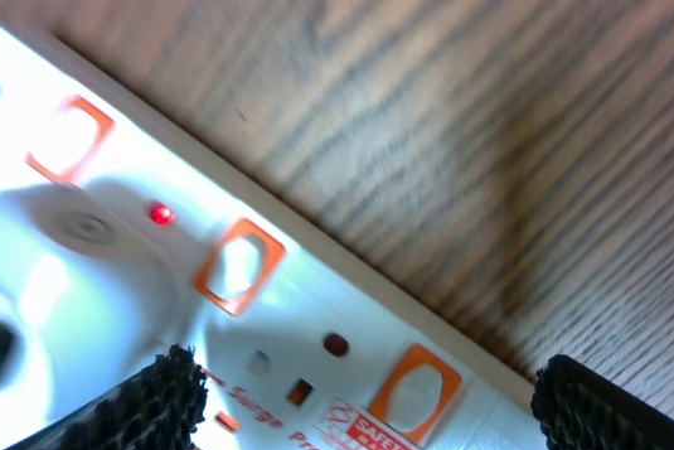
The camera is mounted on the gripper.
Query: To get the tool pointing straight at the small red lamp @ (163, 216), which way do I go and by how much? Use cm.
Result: Jog 5.4 centimeters left and 3.1 centimeters up.
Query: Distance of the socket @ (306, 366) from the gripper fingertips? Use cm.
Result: Around 1.9 centimeters, I'd say.
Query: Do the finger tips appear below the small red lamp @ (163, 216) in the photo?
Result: Yes.
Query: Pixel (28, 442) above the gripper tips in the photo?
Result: No.
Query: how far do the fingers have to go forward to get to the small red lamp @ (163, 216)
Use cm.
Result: Around 2.1 centimeters forward.
